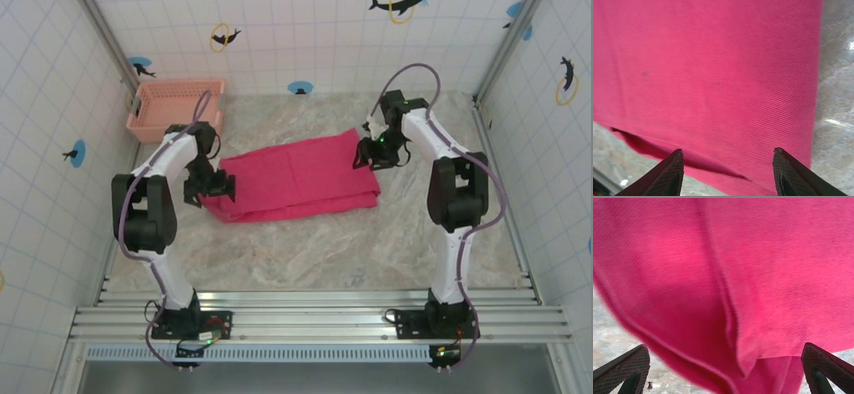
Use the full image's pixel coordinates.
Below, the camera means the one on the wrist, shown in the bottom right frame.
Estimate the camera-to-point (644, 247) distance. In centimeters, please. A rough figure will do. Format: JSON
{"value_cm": 11}
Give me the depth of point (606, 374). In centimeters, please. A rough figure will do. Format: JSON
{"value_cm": 6}
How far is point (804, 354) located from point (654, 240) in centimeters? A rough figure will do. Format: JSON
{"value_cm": 12}
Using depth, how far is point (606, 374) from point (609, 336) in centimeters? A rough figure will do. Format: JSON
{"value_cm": 12}
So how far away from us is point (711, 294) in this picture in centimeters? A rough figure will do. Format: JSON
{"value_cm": 13}
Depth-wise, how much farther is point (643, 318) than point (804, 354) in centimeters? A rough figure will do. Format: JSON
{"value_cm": 4}
